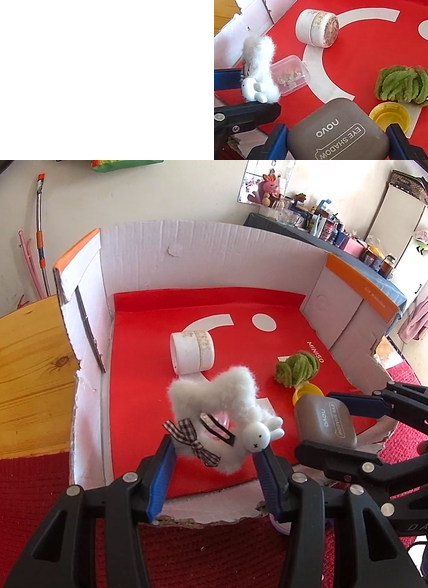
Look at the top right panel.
Quick check: width of the white round jar near 318,27? 4.2 cm
How far is the white round jar near 318,27 from where the picture was taken? 18.2 cm
Camera distance of the yellow lid near 390,117? 14.8 cm
depth check: the grey-brown eye shadow case near 339,146 vs the rabbit toy near 260,67, which is farther The rabbit toy
